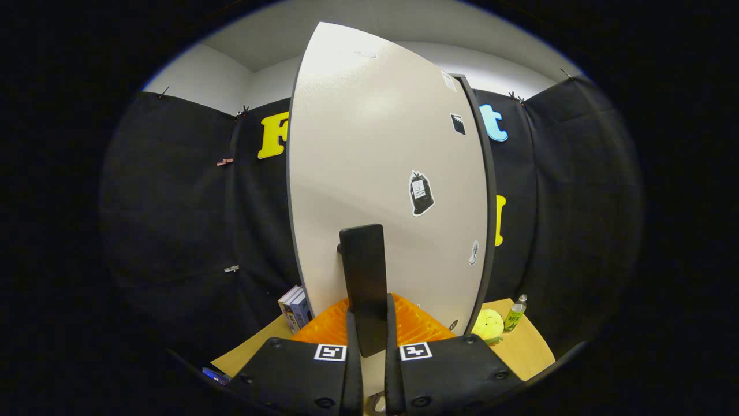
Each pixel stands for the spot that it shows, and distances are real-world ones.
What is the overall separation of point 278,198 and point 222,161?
472mm

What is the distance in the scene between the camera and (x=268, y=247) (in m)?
0.88

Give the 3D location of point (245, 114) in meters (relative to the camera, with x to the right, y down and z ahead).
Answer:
(-0.809, -0.727, 0.815)

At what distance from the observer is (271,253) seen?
0.89 m

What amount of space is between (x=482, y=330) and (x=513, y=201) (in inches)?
30.07

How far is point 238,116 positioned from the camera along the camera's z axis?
81.4cm

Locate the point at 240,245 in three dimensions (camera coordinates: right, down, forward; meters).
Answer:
(-0.733, 0.186, 0.840)

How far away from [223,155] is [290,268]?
844 mm

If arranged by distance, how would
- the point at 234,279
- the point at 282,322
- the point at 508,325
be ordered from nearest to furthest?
the point at 508,325 < the point at 282,322 < the point at 234,279

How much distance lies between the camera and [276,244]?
878mm

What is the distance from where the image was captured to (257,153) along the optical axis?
0.84 m

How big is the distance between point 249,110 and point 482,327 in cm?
172.9

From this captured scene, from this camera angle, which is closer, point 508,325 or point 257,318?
point 508,325

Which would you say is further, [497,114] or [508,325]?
[497,114]

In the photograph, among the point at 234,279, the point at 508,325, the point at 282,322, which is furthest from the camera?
the point at 234,279

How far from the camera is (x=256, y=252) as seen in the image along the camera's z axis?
2.883 ft

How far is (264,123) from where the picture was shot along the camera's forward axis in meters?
0.81

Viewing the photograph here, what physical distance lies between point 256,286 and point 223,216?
48.9cm

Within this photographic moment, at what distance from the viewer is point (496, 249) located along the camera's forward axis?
88.0 centimetres

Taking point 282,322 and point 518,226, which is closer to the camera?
point 282,322

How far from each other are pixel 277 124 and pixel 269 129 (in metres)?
0.05

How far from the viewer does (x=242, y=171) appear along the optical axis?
84.2 centimetres

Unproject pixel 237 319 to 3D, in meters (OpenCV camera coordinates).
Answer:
(-0.822, 0.715, 0.738)
